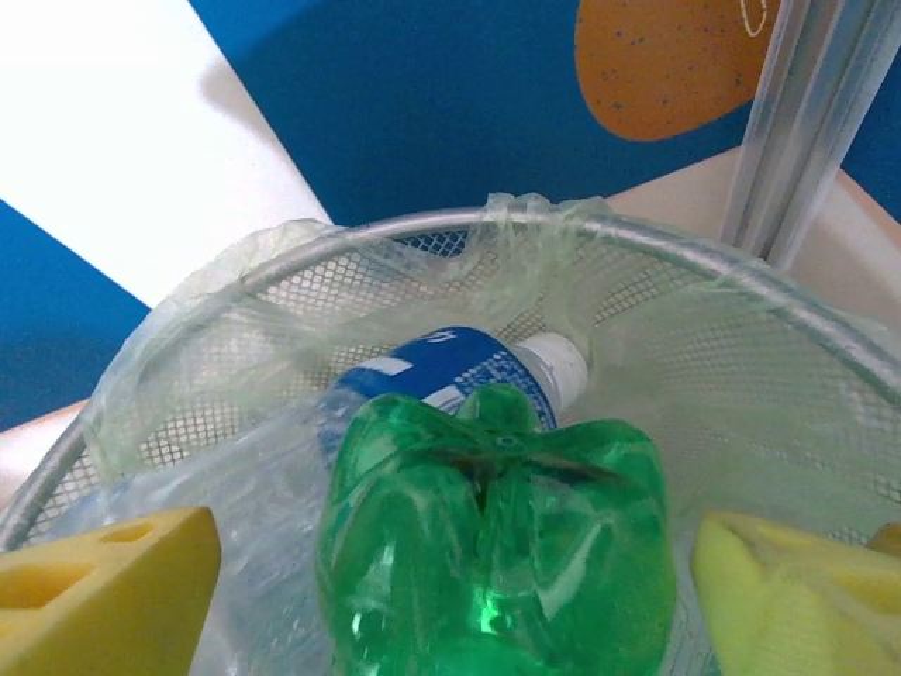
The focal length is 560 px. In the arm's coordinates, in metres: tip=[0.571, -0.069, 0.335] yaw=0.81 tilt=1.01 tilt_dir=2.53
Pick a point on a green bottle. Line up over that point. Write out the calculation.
Green bottle: at (493, 549)
Spot straight below the gripper: (455, 535)
Error right in the picture: about 0.007 m
Error up in the picture: about -0.003 m
Picture right, in the arm's axes = (cos(yaw), sin(yaw)) = (cos(0.81), sin(0.81)) = (0.689, 0.724)
Picture up, in the arm's axes = (-sin(yaw), cos(yaw)) = (-0.724, 0.689)
Move = error right * picture right + error up * picture up = 0.007 * (0.689, 0.724) + (-0.003) * (-0.724, 0.689) = (0.007, 0.003) m
New position = tip + move = (0.571, -0.069) + (0.007, 0.003) = (0.578, -0.066) m
Distance to move = sqrt(0.007^2 + 0.003^2) = 0.008 m
Lined up to begin with (within 0.02 m)? 0.008 < 0.02, so yes
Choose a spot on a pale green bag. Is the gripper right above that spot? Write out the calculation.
Pale green bag: at (213, 324)
Spot straight below the gripper: (455, 535)
Error right in the picture: about -0.089 m
Error up in the picture: about 0.076 m
Picture right, in the arm's axes = (cos(yaw), sin(yaw)) = (cos(0.81), sin(0.81)) = (0.689, 0.724)
Picture up, in the arm's axes = (-sin(yaw), cos(yaw)) = (-0.724, 0.689)
Move = error right * picture right + error up * picture up = -0.089 * (0.689, 0.724) + 0.076 * (-0.724, 0.689) = (-0.116, -0.012) m
New position = tip + move = (0.571, -0.069) + (-0.116, -0.012) = (0.455, -0.081) m
Distance to move = sqrt((-0.116)^2 + (-0.012)^2) = 0.117 m
Lined up (within 0.02 m)? 0.117 >= 0.02, so no
